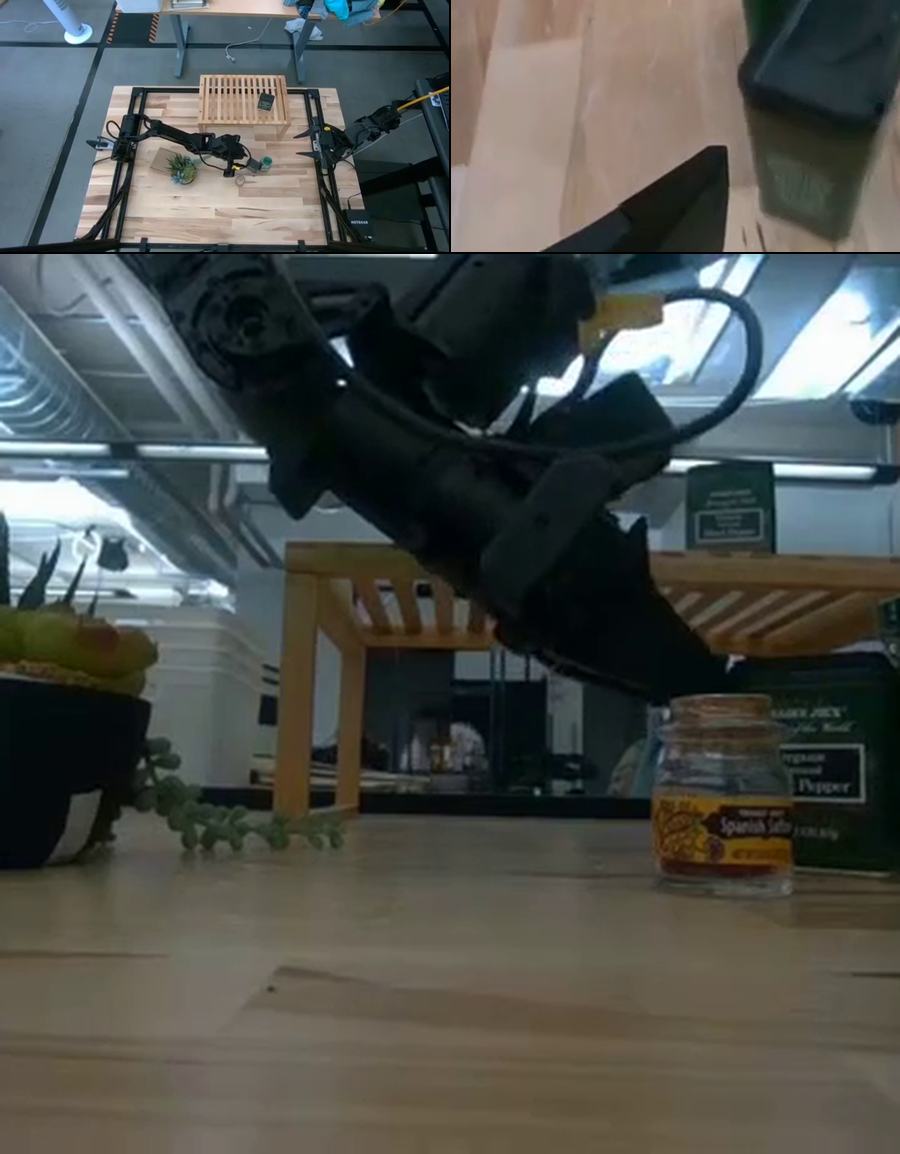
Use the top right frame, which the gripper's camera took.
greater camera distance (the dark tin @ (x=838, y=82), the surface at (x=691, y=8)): the surface at (x=691, y=8)
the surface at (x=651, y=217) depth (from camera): 0.07 m
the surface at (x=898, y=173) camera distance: 0.16 m
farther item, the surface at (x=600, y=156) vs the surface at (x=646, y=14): the surface at (x=646, y=14)
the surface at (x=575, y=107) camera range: 0.21 m
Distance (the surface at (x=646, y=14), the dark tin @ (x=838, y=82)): 0.15 m
